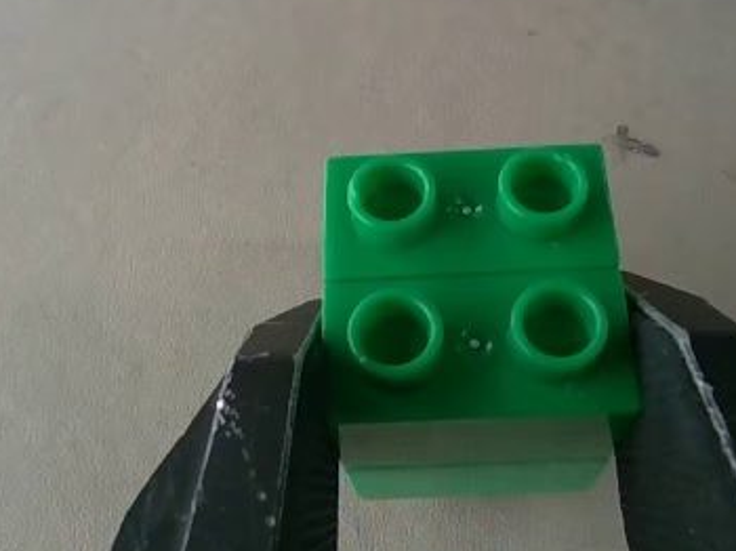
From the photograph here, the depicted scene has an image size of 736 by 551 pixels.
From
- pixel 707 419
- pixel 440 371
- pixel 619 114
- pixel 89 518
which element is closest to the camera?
pixel 707 419

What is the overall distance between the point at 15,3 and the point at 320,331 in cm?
10.8

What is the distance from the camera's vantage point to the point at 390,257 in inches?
3.65

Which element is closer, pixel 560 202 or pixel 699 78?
pixel 560 202

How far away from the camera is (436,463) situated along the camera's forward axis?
0.333 feet

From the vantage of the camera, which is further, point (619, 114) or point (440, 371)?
point (619, 114)

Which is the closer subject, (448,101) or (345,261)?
(345,261)

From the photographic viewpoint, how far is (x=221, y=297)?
130 mm

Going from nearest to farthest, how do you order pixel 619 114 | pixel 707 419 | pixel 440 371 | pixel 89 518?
1. pixel 707 419
2. pixel 440 371
3. pixel 89 518
4. pixel 619 114

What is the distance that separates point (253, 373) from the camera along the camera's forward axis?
0.256 feet

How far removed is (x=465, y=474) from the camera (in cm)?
10.7

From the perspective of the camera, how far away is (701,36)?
148 mm

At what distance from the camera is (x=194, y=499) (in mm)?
66

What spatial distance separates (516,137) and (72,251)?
0.249ft

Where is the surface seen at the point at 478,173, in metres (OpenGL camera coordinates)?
(0.013, 0.012, -0.095)

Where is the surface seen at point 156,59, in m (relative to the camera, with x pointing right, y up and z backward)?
(-0.038, 0.039, -0.151)

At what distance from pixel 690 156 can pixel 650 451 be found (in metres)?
0.07

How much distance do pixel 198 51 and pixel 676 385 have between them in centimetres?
10.9

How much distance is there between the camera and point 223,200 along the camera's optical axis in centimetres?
13.8

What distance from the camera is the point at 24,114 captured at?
0.485ft

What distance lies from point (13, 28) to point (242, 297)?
0.07 metres

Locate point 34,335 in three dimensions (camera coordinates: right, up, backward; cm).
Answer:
(-5.2, -0.9, -13.0)

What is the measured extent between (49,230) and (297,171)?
1.66 inches
